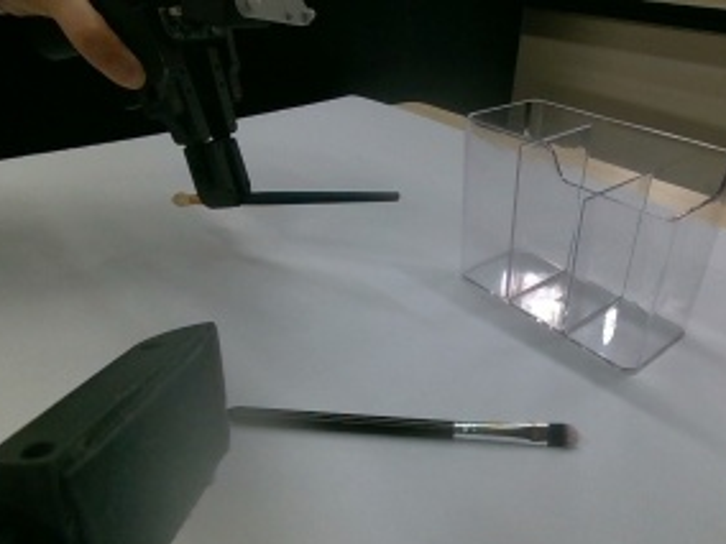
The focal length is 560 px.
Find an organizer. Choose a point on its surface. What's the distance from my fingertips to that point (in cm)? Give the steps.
Where the fingertips would meet: at (485, 337), depth ~ 11.2 cm
Organizer: at (599, 192), depth ~ 24.7 cm
Forward = object depth - fingertip depth = 24.7 - 11.2 = 13.5 cm
Right of the fingertips ~ 6.2 cm
Down from the fingertips ~ -5.7 cm
Total distance = sqrt(forward**2 + right**2 + down**2) = sqrt(13.5**2 + 6.2**2 + (-5.7)**2) = 15.9 cm
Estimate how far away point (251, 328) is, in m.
0.305
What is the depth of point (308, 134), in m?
0.584
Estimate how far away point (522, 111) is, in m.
0.318
